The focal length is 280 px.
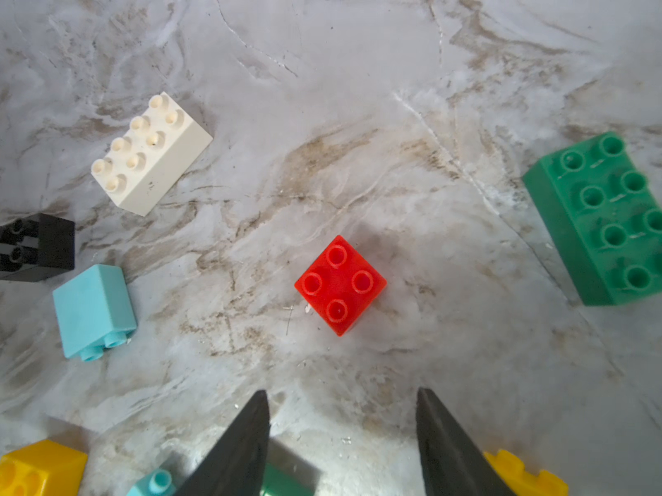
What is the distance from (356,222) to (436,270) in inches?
1.87

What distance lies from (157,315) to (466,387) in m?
0.170

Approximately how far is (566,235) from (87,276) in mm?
246

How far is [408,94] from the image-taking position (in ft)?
0.521

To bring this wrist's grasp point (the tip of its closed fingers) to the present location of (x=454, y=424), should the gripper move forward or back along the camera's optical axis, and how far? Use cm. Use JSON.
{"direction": "back", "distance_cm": 2.0}

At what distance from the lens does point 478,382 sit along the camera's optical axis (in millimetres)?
124

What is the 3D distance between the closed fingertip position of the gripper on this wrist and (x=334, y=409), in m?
0.047

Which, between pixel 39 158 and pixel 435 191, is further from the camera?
pixel 39 158

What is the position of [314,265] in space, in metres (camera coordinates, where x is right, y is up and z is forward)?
(-0.008, -0.007, 0.132)

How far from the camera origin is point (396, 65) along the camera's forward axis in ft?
0.539

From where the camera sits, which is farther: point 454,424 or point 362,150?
point 362,150

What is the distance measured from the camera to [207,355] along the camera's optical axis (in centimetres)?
15.6

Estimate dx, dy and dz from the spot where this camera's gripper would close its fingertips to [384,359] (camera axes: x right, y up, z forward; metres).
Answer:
(0.021, -0.001, 0.040)

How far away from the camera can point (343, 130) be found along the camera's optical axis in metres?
0.164

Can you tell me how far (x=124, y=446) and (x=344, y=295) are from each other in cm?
14.6

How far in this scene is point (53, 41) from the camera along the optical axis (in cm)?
23.6

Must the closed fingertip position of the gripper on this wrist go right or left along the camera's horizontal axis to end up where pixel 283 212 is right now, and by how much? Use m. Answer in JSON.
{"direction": "left", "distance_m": 0.032}

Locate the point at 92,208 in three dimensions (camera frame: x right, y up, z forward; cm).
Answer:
(-15.9, 2.5, 19.4)

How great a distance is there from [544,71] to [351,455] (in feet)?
0.684

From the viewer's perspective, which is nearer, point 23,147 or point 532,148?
point 532,148

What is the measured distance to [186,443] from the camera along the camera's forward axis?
0.491ft

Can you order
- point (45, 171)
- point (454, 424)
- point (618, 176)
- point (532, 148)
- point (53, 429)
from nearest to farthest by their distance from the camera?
point (454, 424) → point (618, 176) → point (532, 148) → point (53, 429) → point (45, 171)

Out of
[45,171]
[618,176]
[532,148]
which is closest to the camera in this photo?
[618,176]

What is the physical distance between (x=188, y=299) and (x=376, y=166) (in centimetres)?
12.8

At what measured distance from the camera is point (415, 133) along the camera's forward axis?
153 millimetres

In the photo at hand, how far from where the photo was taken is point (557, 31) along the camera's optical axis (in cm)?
14.6

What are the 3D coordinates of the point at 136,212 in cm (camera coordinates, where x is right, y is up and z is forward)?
(-11.9, 2.0, 17.7)
